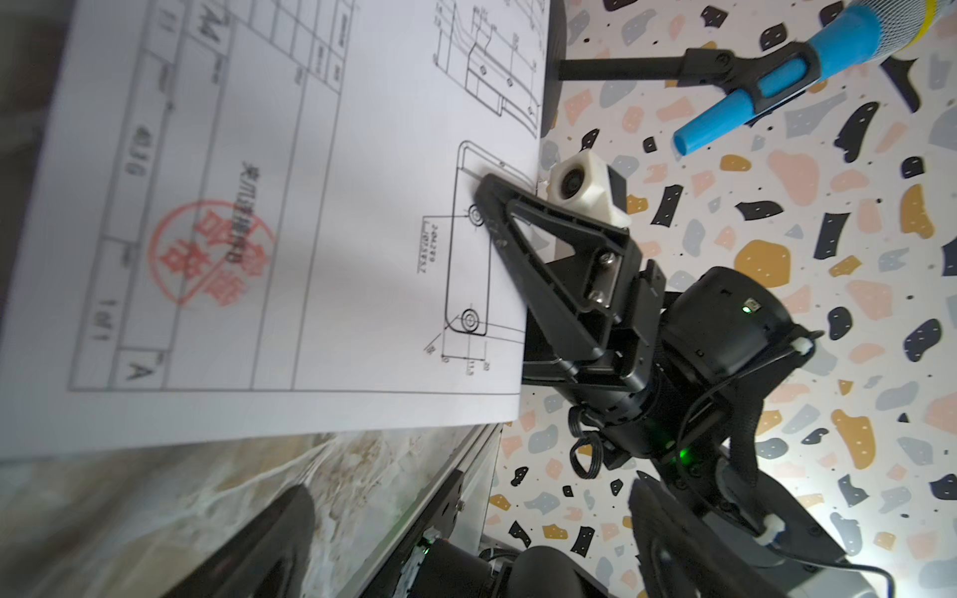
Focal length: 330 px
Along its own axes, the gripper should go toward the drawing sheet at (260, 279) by 2.0 inches left and 2.3 inches up.
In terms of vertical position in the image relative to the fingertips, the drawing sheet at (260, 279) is further up.
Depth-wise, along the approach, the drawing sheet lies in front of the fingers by 0.7 inches.
